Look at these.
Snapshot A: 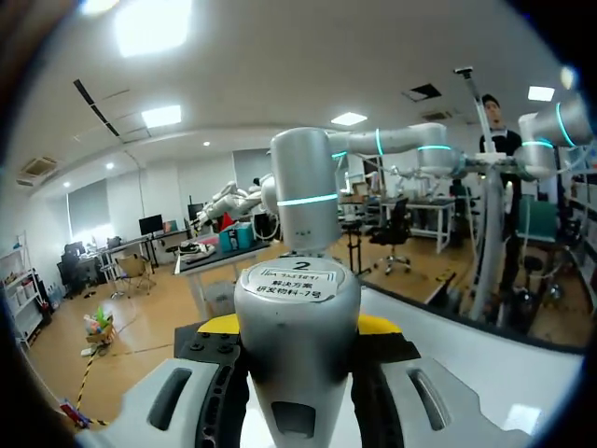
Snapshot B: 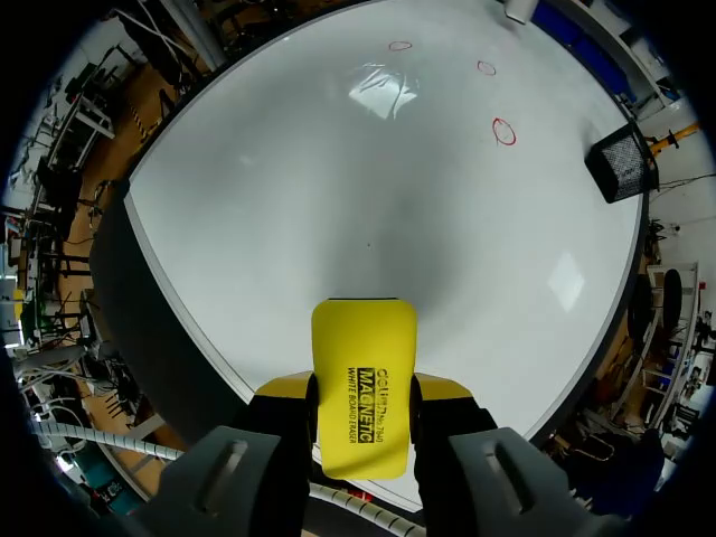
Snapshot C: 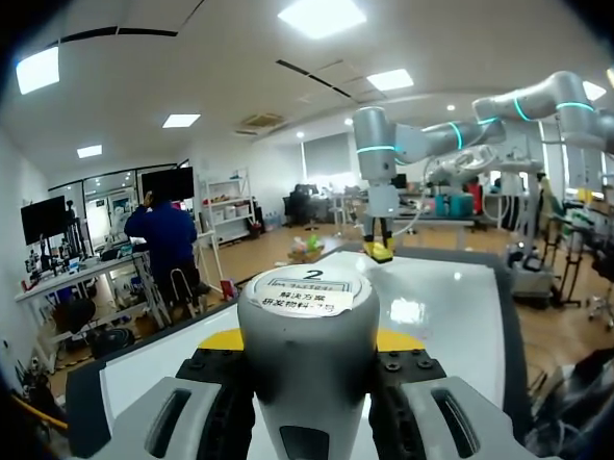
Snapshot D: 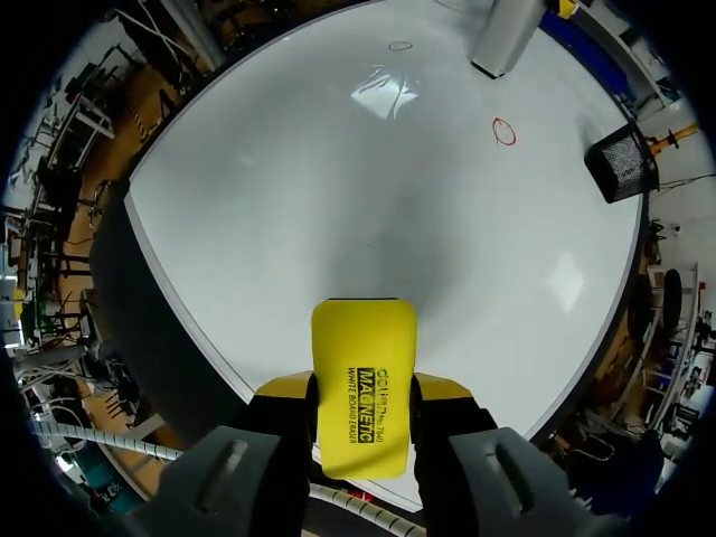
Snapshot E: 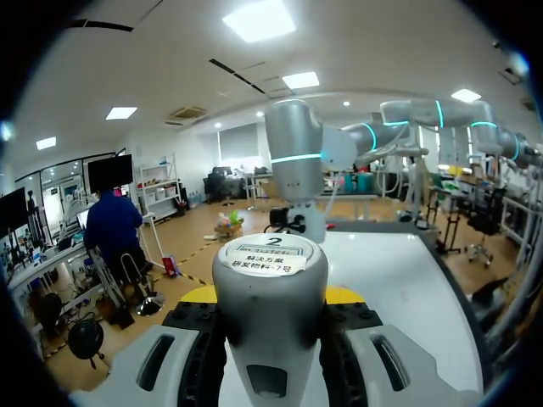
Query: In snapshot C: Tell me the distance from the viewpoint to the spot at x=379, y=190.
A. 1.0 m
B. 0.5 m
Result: B
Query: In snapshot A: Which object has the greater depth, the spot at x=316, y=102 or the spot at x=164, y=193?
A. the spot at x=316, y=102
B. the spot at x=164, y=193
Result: B
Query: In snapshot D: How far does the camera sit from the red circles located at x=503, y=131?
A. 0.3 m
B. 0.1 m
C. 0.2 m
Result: C
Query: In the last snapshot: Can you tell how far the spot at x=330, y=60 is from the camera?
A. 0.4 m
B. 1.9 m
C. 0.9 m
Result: B
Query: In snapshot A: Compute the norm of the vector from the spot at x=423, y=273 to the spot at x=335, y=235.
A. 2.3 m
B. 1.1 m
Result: A
